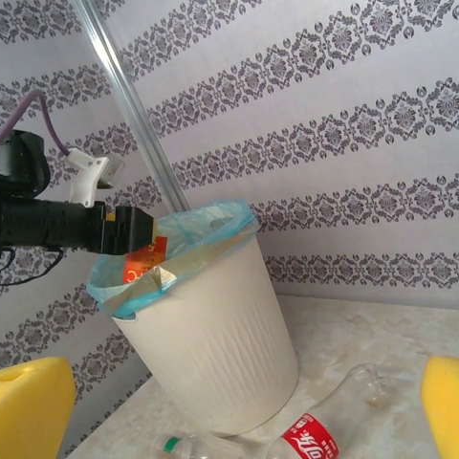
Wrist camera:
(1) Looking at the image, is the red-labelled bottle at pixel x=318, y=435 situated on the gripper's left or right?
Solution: right
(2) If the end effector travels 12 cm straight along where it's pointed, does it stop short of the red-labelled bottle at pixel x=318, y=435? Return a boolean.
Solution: true
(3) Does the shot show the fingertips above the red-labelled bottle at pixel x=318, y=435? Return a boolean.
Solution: true
